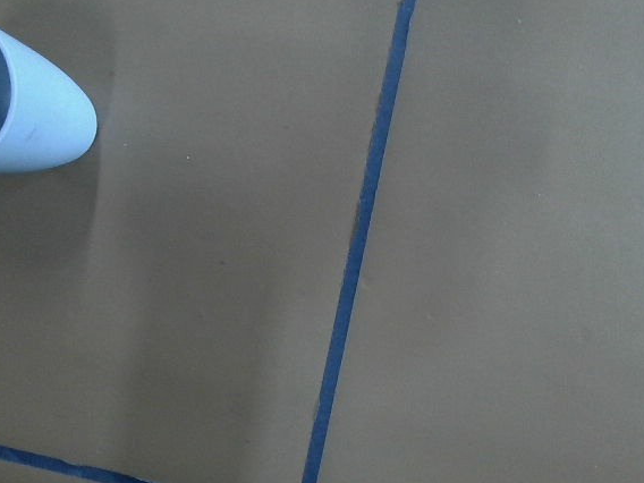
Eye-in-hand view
- Check whether the distance from the camera to pixel (325,440) exceeds 0.21 metres. Answer in JSON.
- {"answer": true}
- please estimate depth for pixel (492,297)
Answer in m. Answer in JSON.
- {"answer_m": 0.346}
- Checking: how far is pixel (492,297) from pixel (338,205)? Answer in m. Answer in JSON.
- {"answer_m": 0.119}
- Depth reading at pixel (352,108)? Answer in m. Answer in JSON.
- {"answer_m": 0.342}
- depth of pixel (447,13)
Answer in m. Answer in JSON.
- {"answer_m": 0.334}
- In this picture, how far from the camera is pixel (146,220)? Answer in m. Answer in JSON.
- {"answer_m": 0.355}
- what is distance of pixel (338,205) to the camera
Answer in m. Answer in JSON.
- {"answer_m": 0.347}
- Camera-to-pixel (77,331) range? Answer in m. Answer in JSON.
- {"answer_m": 0.363}
